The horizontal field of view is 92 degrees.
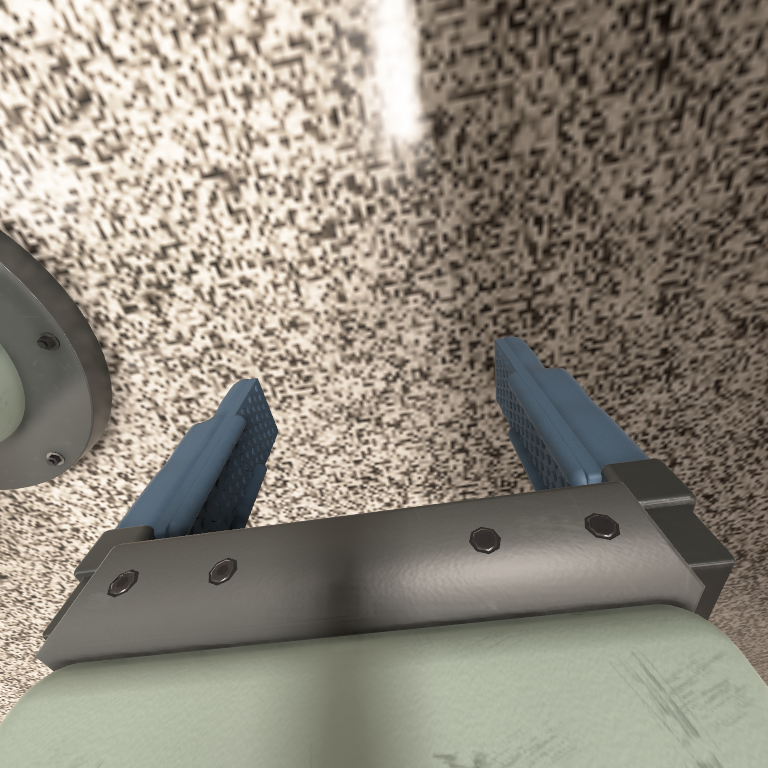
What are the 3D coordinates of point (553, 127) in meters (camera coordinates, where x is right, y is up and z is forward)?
(0.190, 0.288, 0.414)

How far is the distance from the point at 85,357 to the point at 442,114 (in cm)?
55.6

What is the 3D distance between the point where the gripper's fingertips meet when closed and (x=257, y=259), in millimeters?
403

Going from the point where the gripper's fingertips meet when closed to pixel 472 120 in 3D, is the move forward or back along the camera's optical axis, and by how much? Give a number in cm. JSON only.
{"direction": "forward", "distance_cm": 25.7}

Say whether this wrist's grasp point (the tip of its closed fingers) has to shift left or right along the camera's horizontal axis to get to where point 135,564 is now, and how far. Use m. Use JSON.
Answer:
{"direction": "left", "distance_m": 0.042}

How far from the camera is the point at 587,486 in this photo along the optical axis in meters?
0.06

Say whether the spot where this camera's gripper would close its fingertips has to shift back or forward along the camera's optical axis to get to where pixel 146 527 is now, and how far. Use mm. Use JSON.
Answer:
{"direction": "back", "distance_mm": 68}

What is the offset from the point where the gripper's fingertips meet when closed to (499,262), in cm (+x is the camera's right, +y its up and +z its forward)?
(15.4, 16.2, 33.3)

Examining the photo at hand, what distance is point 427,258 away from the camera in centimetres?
48.4

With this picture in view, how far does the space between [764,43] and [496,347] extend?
541 millimetres

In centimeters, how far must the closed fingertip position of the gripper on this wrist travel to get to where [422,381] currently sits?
42.6

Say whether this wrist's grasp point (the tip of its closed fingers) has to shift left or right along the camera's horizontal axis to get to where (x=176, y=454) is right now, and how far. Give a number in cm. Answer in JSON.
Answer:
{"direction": "left", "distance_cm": 6.1}

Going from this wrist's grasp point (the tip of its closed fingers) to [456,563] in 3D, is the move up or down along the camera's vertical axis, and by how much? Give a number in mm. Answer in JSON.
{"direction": "down", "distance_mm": 25}

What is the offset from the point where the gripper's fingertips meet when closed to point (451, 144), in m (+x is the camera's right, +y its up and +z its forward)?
(0.079, 0.275, 0.268)

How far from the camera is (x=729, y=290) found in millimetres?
508

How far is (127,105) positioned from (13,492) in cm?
71.0

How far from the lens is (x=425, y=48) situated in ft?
1.25

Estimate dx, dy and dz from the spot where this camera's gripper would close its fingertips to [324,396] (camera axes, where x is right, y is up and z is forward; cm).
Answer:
(-9.3, -1.8, 43.4)

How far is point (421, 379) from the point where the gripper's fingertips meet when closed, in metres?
0.42

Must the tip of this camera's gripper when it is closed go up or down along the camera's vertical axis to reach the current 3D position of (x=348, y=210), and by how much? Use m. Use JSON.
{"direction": "up", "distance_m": 0.215}
